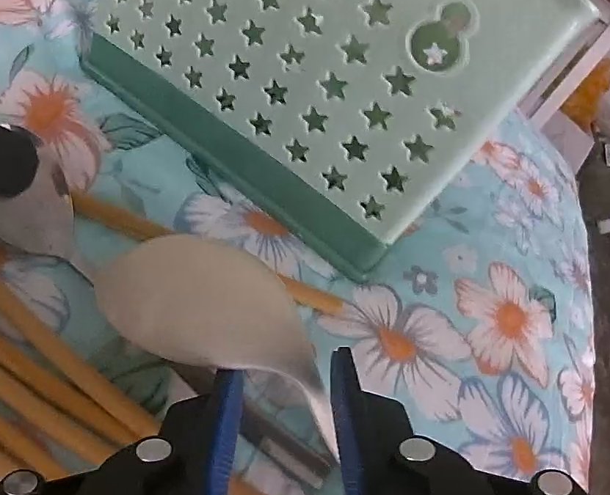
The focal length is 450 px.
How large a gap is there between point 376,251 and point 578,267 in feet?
0.639

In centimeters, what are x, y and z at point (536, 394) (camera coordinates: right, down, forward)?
(10.5, 6.6, 17.7)

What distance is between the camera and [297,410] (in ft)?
0.447

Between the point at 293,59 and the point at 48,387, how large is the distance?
0.132m

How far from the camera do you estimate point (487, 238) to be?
0.755 ft

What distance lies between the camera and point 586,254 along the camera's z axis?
1.002 feet

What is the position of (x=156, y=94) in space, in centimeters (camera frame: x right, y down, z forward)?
(-6.6, -6.9, 18.5)

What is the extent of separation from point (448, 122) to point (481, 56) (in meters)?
0.025

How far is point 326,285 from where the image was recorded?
0.172 metres

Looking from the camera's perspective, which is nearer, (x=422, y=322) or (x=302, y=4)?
(x=302, y=4)

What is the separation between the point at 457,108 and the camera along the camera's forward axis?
13.3 cm

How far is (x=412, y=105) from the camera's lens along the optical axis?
14.0 cm

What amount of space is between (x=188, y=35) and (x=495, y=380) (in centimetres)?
19.1

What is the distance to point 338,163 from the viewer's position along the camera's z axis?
6.56 inches

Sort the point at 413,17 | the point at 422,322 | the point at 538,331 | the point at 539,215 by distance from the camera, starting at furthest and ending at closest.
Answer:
1. the point at 539,215
2. the point at 538,331
3. the point at 422,322
4. the point at 413,17

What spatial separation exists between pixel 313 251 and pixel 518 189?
18.1 centimetres

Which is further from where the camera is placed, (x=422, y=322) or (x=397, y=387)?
(x=422, y=322)

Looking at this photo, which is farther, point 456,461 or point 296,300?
point 296,300

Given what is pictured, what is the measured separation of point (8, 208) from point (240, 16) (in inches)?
4.13

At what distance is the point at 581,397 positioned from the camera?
7.91 inches

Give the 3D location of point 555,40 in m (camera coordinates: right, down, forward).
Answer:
(0.072, -0.060, 0.106)

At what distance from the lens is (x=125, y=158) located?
0.544 ft

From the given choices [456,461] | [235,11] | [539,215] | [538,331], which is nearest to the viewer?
[456,461]
